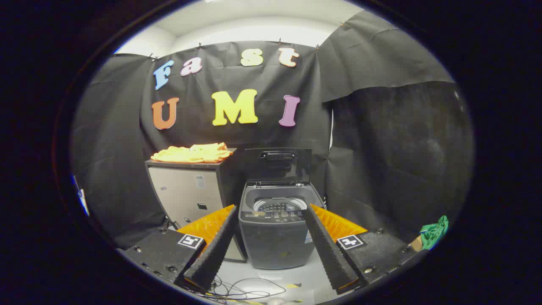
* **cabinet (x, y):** [190, 192]
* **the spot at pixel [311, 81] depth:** 1.02 meters
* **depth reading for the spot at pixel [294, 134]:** 1.11 meters
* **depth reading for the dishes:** No dishes in view
